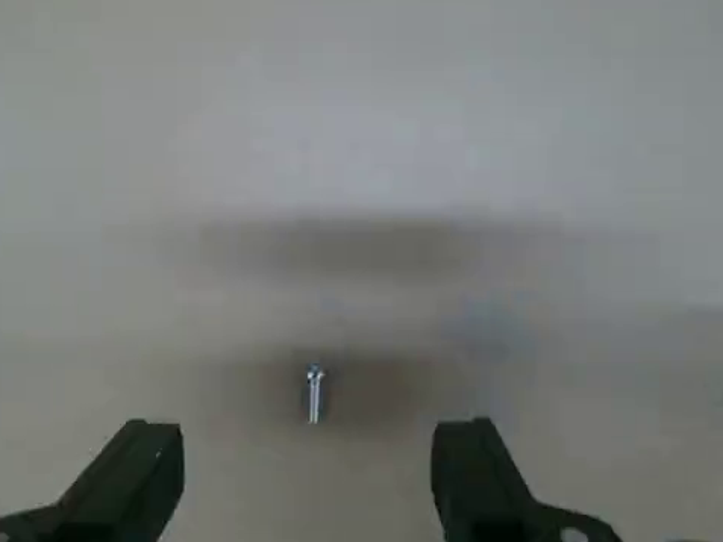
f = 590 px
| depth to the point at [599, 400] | 29.7 cm |
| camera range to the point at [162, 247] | 29.2 cm |
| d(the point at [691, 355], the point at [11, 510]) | 36.3 cm |
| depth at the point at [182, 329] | 29.7 cm |
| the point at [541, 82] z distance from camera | 27.6 cm |
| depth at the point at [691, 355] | 29.3 cm |
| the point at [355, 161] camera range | 28.3 cm |
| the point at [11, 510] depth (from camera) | 31.4 cm |
